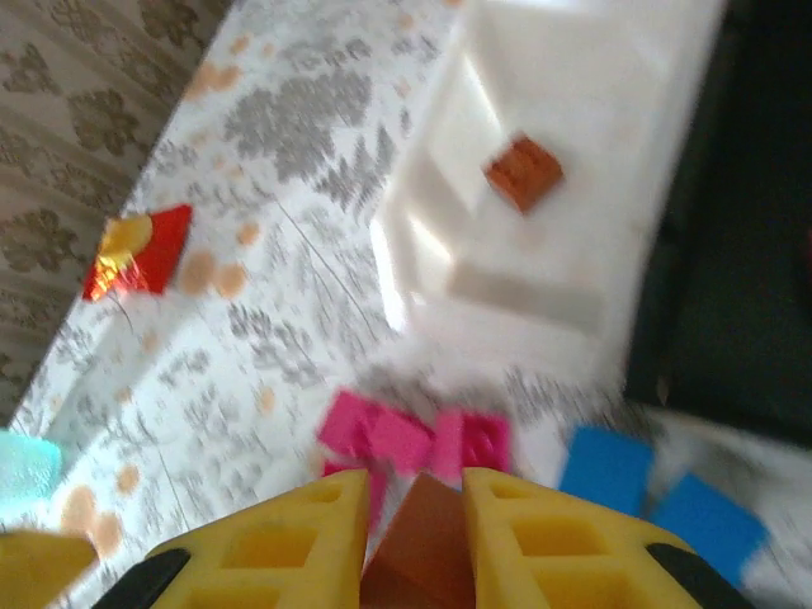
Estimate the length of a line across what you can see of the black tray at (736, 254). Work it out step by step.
Actual size ≈ 15.2 cm
Edges: (718, 31), (718, 423)
Size in pixels = 423 − 31 = 392 px
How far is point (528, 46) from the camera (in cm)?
27.4
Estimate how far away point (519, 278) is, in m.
0.278
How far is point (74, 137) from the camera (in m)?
0.497
